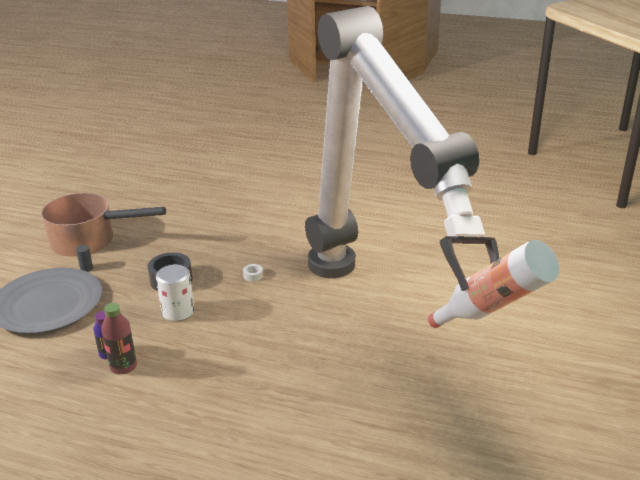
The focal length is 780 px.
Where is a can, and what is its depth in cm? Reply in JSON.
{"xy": [175, 292], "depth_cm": 172.3}
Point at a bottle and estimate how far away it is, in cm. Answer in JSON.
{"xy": [118, 340], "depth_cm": 157.5}
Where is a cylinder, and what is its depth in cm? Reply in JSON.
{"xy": [84, 258], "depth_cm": 192.2}
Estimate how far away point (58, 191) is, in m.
2.305
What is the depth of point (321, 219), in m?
1.846
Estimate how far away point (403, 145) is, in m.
2.530
